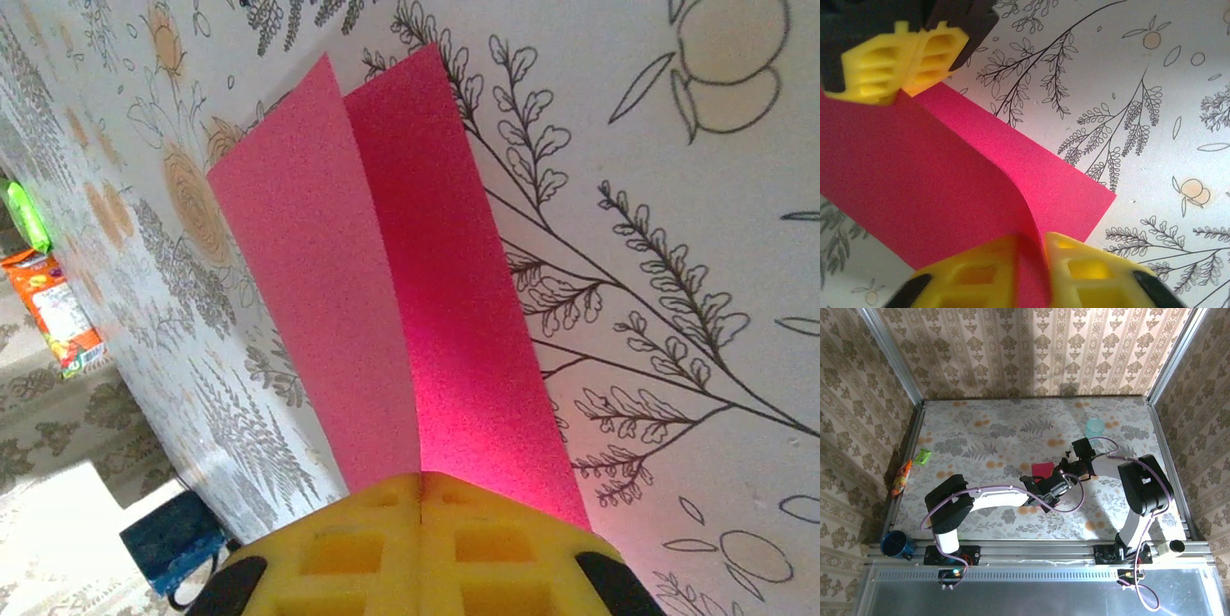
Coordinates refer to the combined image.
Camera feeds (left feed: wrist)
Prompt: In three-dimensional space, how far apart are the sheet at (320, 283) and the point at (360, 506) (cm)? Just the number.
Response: 6.2

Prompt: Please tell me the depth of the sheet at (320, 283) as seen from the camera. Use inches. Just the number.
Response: 4.9

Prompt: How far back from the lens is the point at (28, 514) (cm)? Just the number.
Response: 60.7

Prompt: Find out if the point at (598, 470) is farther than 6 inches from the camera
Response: no

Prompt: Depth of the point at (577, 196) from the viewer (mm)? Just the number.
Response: 67

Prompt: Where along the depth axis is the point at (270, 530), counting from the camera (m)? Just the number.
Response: 0.348

